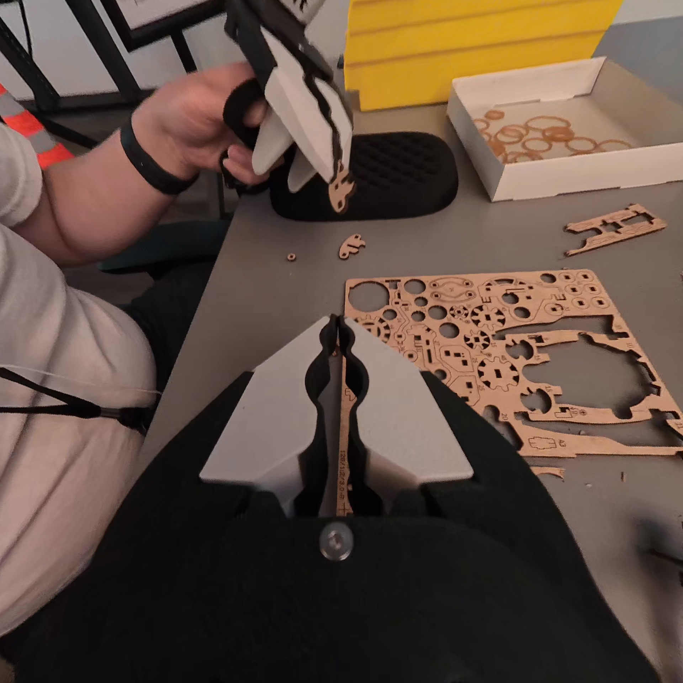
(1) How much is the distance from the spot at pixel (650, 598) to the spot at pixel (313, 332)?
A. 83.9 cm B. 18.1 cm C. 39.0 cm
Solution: B
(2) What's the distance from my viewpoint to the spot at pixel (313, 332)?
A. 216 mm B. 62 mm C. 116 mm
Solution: C
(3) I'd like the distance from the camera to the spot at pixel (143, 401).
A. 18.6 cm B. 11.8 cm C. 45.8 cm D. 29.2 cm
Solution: D
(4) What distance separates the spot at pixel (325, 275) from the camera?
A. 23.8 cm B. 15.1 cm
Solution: A
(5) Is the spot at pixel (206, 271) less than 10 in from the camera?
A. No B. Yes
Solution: A
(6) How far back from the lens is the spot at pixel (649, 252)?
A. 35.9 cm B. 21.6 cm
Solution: B
